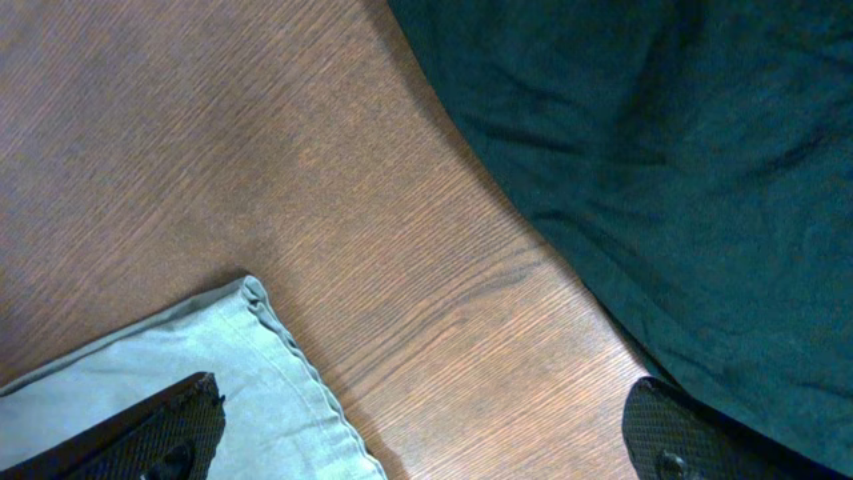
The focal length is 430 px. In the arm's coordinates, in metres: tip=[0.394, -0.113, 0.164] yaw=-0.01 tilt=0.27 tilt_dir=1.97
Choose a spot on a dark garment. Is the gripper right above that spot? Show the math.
Dark garment: at (653, 114)
Going straight down, the gripper lands at: (455, 244)
Offset right in the picture ≈ 0.107 m
Offset up in the picture ≈ 0.077 m
Picture right, in the arm's axes = (cos(yaw), sin(yaw)) = (cos(-0.01), sin(-0.01)) = (1.000, -0.010)
Picture up, in the arm's axes = (-sin(yaw), cos(yaw)) = (0.010, 1.000)
Move = offset right × picture right + offset up × picture up = 0.107 × (1.000, -0.010) + 0.077 × (0.010, 1.000) = (0.108, 0.076) m
Target = tip + move = (0.394, -0.113) + (0.108, 0.076) = (0.502, -0.037) m
Distance to move = √(0.108² + 0.076²) = 0.132 m
Lined up (within 0.02 m)? 0.132 ≥ 0.02, so no
